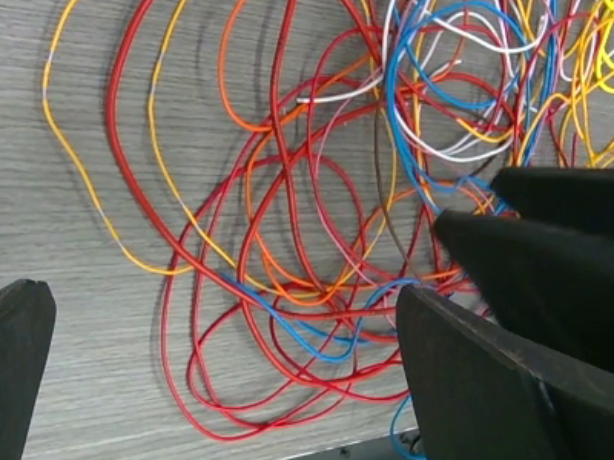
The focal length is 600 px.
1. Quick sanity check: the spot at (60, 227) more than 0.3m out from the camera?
No
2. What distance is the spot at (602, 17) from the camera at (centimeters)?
37.6cm
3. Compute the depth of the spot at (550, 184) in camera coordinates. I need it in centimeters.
24.6cm
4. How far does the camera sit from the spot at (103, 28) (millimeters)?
214mm
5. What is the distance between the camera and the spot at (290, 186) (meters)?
0.263m
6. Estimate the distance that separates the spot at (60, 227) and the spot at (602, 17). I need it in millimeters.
335mm
